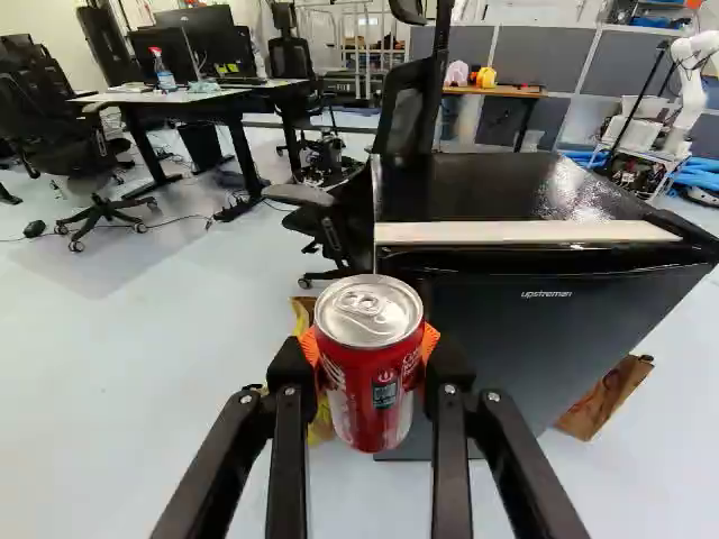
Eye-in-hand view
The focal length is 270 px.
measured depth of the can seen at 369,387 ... 0.14 metres
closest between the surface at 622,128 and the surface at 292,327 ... The surface at 292,327
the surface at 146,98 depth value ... 1.51 metres
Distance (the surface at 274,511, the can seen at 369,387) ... 0.06 metres
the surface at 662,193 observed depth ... 2.41 metres
